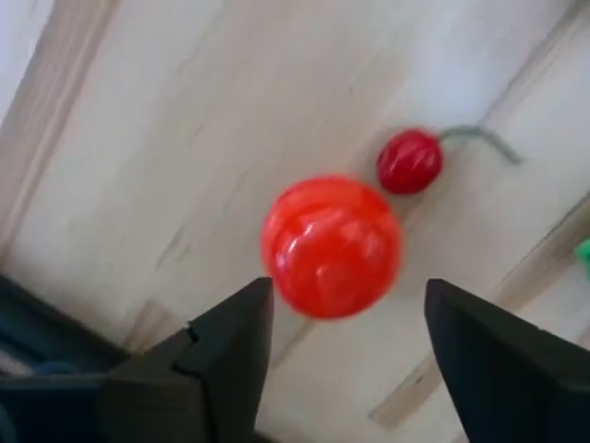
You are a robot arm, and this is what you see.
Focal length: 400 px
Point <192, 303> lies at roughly 19.0 centimetres from the camera.
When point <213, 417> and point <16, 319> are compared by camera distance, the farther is point <16, 319>.
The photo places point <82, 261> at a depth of 18.7 centimetres.
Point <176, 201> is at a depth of 17.8 centimetres.
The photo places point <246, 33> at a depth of 15.9 centimetres.
